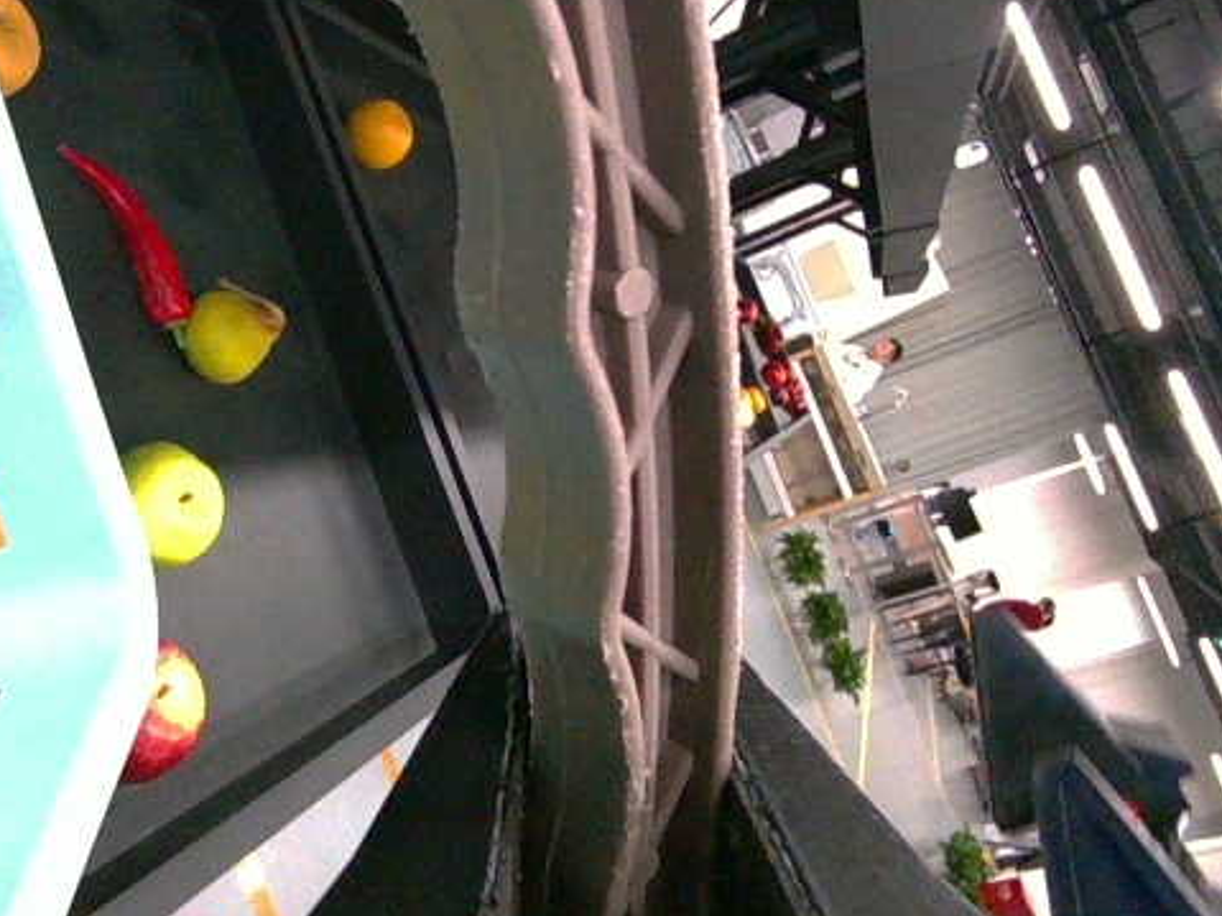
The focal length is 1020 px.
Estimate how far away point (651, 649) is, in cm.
7.3
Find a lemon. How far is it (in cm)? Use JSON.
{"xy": [230, 335], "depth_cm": 73.8}
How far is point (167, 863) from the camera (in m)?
0.54
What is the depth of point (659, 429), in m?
0.07
